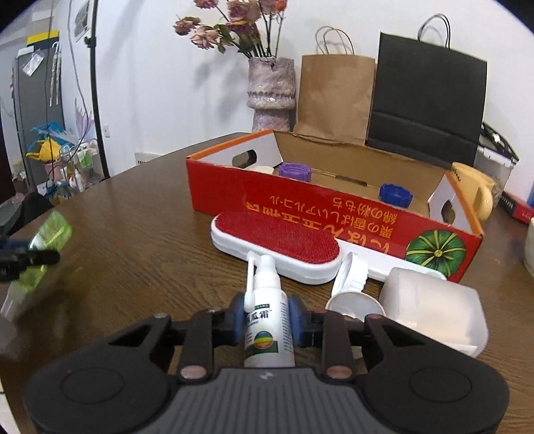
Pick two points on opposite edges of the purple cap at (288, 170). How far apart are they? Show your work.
Physical size ≈ 6.1 cm
Endpoints: (275, 168), (311, 174)
Size in the image = sqrt((311 - 275)^2 + (174 - 168)^2) = 36 px
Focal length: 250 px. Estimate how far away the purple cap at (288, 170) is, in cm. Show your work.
Depth = focal length * physical size / size in the image = 250 * 6.1 / 36 = 42.4 cm
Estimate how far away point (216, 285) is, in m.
0.211
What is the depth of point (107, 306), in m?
0.181
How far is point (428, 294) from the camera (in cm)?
15.1
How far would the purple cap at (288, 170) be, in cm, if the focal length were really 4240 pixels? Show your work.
Depth = focal length * physical size / size in the image = 4240 * 6.1 / 36 = 718.4 cm
